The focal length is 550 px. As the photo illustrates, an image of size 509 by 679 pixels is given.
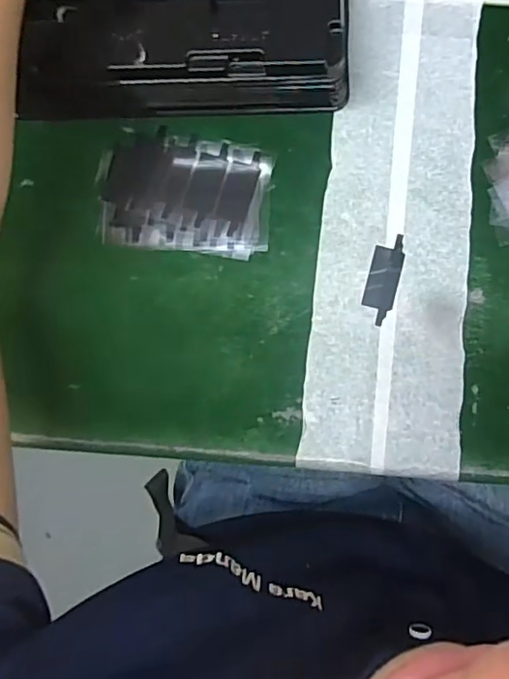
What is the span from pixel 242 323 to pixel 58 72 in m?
0.201

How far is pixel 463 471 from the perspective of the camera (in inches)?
12.07

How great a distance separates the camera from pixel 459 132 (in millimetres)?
318

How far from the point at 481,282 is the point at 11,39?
27.5cm

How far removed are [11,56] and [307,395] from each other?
9.02 inches

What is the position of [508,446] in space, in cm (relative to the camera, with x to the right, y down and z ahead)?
(14.7, 6.0, 30.2)

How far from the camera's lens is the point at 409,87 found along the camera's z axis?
326mm

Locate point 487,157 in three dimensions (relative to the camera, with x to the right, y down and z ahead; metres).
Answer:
(0.145, -0.114, 0.312)

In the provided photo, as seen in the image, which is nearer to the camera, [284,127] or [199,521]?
[284,127]

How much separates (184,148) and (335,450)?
0.208 metres

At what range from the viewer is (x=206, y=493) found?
1.718 ft

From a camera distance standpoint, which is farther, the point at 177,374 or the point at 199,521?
the point at 199,521

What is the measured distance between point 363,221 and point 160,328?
0.138 meters

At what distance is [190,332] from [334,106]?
16.6cm

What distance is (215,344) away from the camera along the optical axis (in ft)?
1.127

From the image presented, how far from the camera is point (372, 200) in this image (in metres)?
0.328

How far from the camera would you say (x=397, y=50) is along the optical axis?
32.8 centimetres

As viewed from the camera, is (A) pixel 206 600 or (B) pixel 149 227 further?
(B) pixel 149 227

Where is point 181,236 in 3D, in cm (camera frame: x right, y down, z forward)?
(-4.0, -6.6, 35.2)

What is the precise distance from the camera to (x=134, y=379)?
13.80 inches

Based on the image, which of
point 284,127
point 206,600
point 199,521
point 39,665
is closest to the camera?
point 39,665

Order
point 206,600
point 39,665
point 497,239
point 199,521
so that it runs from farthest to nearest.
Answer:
point 199,521 → point 497,239 → point 206,600 → point 39,665

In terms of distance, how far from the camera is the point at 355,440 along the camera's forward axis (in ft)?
1.058
